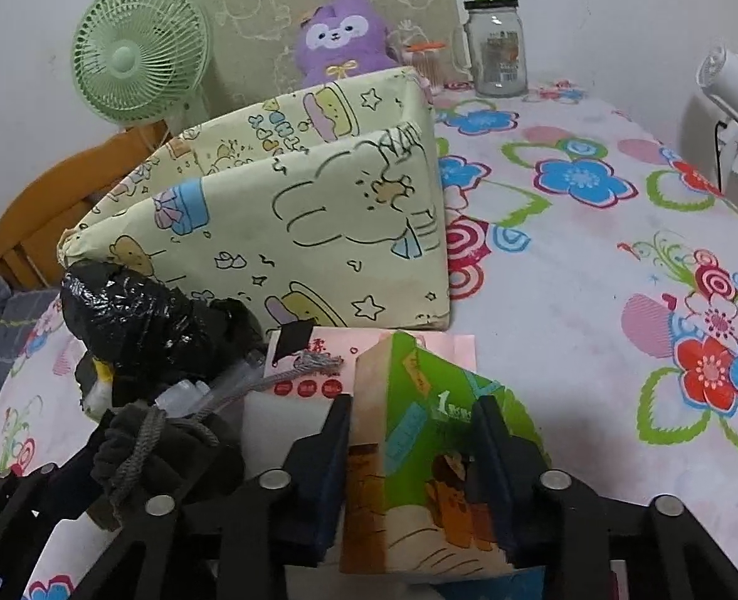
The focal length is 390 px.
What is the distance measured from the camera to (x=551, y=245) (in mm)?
204

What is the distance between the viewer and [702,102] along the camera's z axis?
47.1cm

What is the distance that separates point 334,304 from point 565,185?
0.196m

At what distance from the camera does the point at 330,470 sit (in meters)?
0.081

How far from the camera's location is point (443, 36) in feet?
1.659

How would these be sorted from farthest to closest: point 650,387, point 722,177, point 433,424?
1. point 722,177
2. point 650,387
3. point 433,424

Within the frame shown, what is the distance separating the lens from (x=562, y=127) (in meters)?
0.332

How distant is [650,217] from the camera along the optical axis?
0.201 metres

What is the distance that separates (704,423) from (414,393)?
0.122m

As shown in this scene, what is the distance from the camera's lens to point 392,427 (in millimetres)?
94

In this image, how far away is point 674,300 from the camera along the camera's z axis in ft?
0.495

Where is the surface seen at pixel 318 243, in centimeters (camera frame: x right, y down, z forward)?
(-2.0, -2.2, 14.7)

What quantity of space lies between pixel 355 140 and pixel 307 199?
0.027 metres

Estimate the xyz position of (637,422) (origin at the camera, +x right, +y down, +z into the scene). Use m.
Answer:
(0.103, 0.048, 0.118)

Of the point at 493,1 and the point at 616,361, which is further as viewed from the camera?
the point at 493,1

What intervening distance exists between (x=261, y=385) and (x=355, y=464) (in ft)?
0.255

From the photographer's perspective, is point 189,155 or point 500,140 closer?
point 189,155
